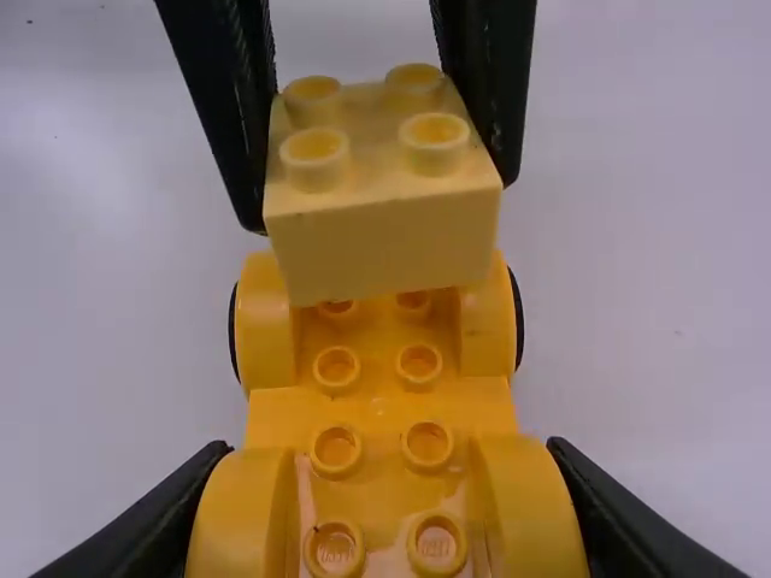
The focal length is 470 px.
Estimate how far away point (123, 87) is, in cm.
21.3
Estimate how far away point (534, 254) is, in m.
0.141
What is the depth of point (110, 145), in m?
0.183
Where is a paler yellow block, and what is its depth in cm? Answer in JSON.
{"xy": [383, 186], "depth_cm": 6.7}
